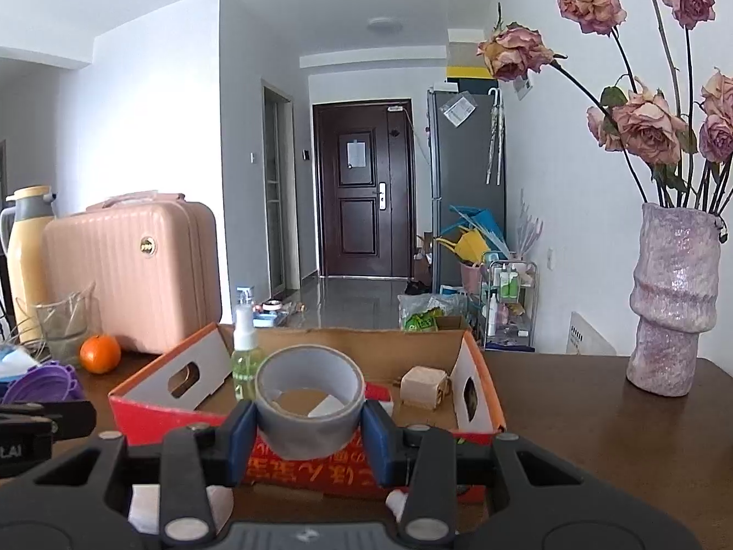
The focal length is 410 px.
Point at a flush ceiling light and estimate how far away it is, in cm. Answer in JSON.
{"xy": [385, 26], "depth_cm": 320.4}
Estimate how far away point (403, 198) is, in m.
4.508
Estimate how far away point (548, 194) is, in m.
1.609
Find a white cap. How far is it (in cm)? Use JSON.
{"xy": [245, 334], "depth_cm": 37.8}
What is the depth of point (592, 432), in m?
0.343
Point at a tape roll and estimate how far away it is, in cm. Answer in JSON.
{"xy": [321, 368], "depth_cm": 15.7}
